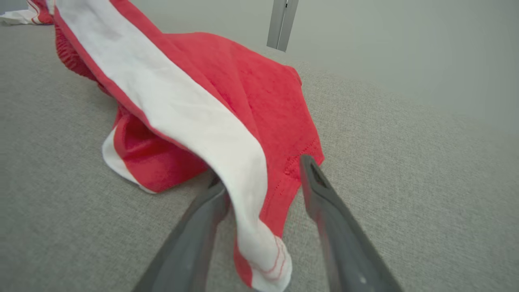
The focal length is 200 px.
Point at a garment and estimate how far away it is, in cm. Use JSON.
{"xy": [213, 112], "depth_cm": 11.5}
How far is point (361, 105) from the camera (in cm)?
26.9
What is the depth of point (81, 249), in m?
0.119
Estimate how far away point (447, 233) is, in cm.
15.7
